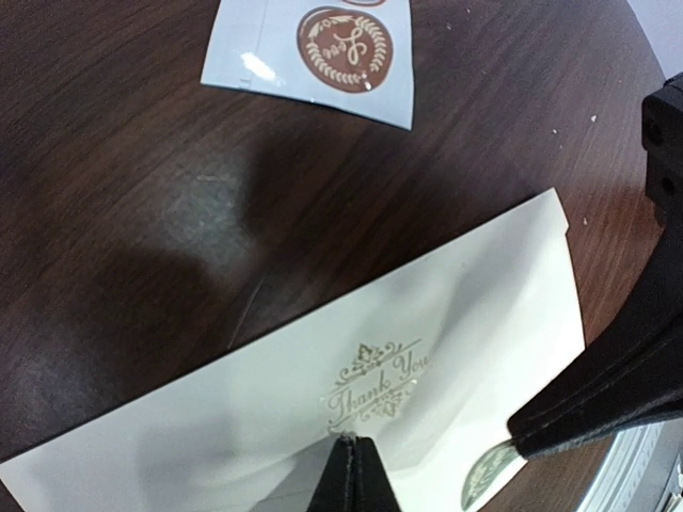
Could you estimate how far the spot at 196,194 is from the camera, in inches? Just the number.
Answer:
3.2
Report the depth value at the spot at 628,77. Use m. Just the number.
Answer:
0.228
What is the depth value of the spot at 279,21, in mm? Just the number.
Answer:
90
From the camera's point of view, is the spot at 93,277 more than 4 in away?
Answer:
no
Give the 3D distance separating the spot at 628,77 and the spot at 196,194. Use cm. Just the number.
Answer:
36.0
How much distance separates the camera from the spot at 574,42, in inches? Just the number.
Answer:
7.0
